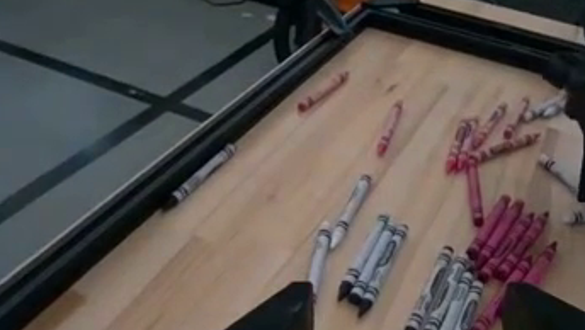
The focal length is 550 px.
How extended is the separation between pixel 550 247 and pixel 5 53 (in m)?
2.522

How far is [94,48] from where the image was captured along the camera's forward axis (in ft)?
8.281

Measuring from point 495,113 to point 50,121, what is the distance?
183.9 cm

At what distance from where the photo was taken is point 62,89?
2.238 meters

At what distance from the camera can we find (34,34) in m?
2.604

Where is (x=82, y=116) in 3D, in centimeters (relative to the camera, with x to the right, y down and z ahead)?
(-73.0, -16.5, 208.9)

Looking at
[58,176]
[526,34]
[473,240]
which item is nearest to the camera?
[473,240]

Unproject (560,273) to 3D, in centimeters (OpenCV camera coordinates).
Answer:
(19.5, 7.8, 37.3)

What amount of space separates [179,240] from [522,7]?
3040mm

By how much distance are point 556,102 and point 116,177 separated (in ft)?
4.901

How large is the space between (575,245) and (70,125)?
1.926m

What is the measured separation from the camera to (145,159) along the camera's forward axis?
1895mm

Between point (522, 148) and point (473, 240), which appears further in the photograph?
point (522, 148)

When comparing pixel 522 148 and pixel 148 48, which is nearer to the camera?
pixel 522 148

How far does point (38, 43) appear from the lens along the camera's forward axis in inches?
100.22

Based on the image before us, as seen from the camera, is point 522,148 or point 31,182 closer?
point 522,148

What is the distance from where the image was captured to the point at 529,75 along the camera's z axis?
2.032ft

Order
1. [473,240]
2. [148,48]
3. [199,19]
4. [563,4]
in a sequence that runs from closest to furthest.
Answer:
[473,240] < [148,48] < [199,19] < [563,4]

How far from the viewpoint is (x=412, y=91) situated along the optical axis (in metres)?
0.581

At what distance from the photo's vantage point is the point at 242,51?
2549 millimetres

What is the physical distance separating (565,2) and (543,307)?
3465mm

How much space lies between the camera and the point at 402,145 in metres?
0.499

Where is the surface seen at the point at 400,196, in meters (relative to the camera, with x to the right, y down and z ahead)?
(0.089, 0.026, 0.441)
